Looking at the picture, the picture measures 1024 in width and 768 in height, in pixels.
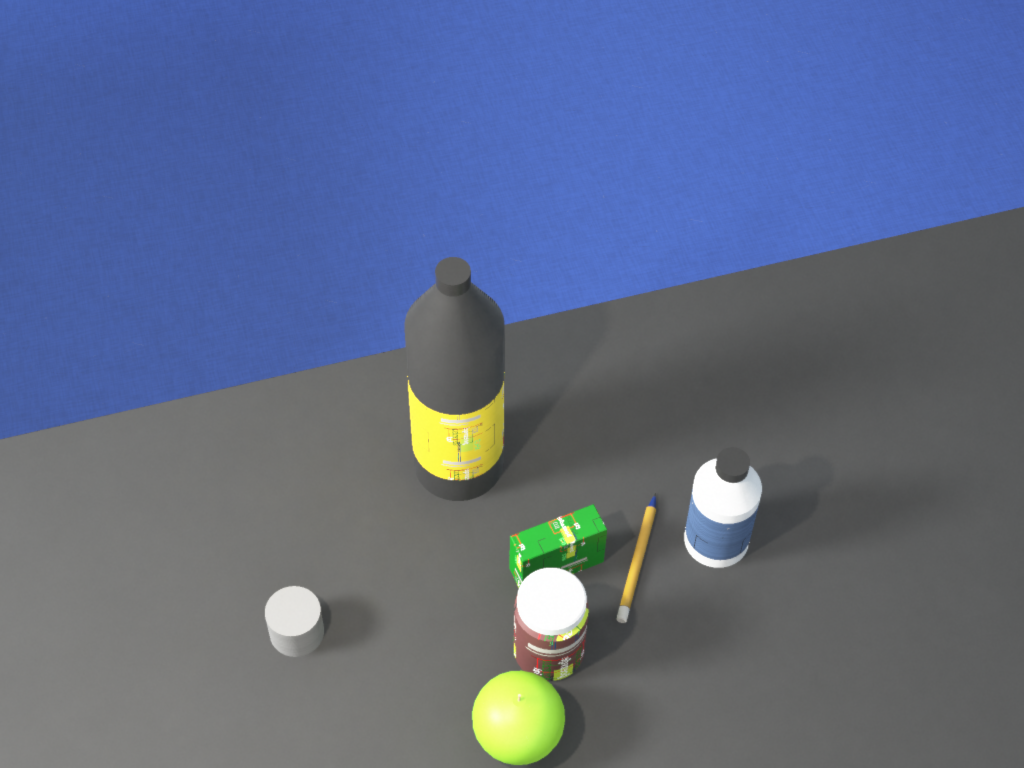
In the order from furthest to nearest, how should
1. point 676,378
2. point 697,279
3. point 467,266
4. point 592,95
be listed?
1. point 592,95
2. point 697,279
3. point 676,378
4. point 467,266

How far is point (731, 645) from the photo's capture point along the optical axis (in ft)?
5.42

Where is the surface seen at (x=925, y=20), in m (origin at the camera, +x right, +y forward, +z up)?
(0.719, 3.104, 0.632)

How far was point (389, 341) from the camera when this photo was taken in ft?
8.92

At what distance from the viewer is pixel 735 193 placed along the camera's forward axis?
288.5 centimetres

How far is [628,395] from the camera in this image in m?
1.80

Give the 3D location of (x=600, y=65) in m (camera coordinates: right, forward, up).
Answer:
(0.151, 3.038, 0.542)

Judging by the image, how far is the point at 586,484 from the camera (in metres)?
1.75

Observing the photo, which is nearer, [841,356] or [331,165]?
[841,356]

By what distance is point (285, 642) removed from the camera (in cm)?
161.8

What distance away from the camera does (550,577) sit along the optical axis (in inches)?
61.72

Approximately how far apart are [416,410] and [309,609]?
20.5 cm

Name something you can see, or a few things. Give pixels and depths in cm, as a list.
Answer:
- pen (637, 561): 168.9 cm
- box (559, 544): 163.5 cm

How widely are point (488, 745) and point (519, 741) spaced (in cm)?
3.1

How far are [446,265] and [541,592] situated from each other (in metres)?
0.30

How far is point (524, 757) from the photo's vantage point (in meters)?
1.54

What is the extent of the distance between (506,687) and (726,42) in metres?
1.78

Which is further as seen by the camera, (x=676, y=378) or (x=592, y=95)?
(x=592, y=95)
